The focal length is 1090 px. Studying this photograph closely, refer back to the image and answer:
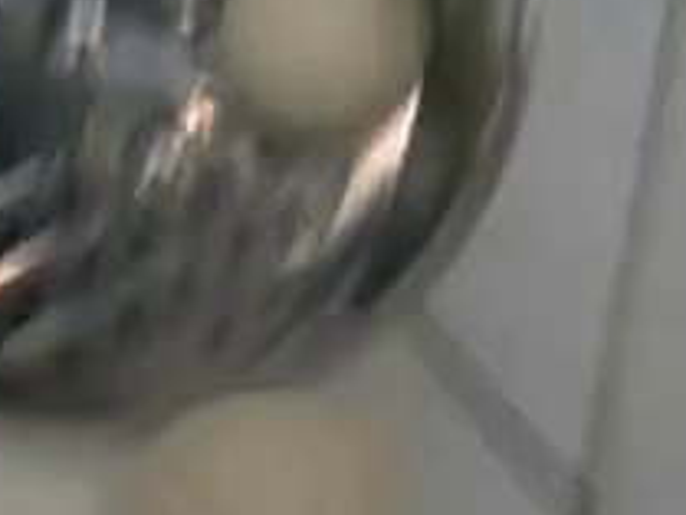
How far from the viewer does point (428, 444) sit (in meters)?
0.556

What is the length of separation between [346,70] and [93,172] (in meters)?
0.094

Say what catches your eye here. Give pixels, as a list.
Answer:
- steamed baozi (264, 503)

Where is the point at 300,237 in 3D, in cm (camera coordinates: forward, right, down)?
(39.0, -1.6, -0.6)

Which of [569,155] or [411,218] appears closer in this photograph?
[411,218]

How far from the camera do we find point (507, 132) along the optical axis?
0.354 metres

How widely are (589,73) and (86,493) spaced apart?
360mm

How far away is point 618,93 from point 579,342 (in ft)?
0.475

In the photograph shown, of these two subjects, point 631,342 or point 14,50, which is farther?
point 631,342

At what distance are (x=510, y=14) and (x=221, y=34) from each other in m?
0.101

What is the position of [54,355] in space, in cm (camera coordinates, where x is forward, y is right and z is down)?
(35.7, -9.8, 3.3)

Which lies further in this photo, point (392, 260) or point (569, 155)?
point (569, 155)

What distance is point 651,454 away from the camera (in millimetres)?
604

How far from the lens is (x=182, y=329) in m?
0.372

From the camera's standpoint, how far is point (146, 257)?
0.375m

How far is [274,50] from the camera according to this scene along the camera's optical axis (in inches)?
15.26

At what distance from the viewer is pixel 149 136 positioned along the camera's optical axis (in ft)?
1.258

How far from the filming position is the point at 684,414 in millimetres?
616
